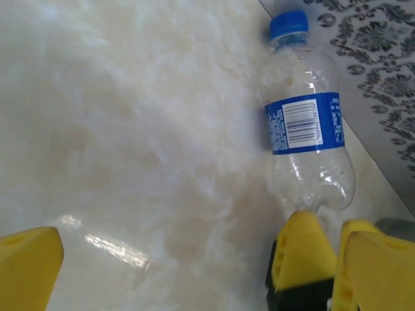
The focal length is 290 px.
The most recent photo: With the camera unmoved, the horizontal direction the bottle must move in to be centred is left.
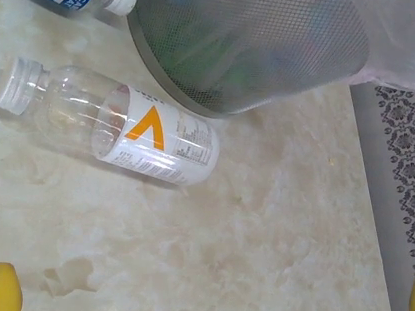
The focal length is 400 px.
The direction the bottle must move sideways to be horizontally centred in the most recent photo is right.
